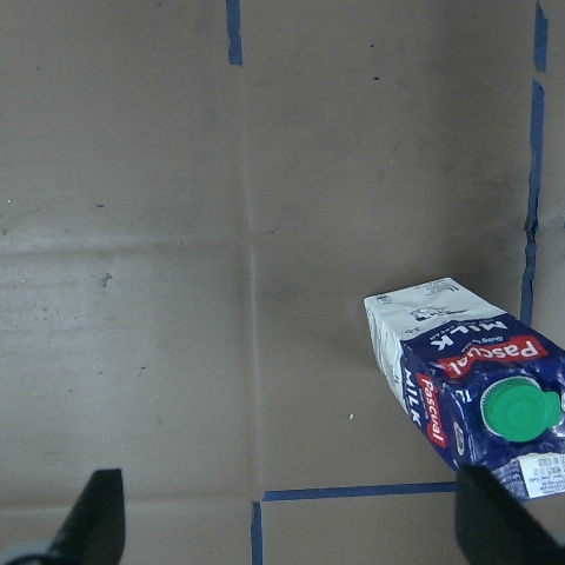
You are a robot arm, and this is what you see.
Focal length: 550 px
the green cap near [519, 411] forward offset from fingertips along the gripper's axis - 4.6 in.
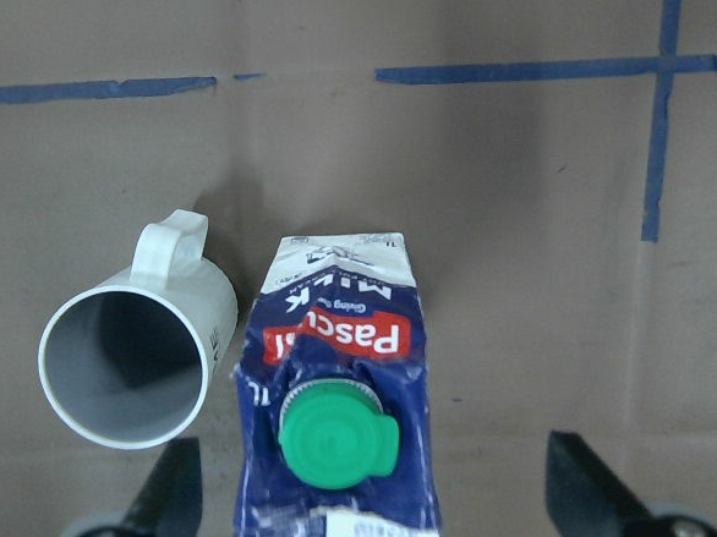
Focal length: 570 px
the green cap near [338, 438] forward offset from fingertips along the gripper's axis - 0.3 in.
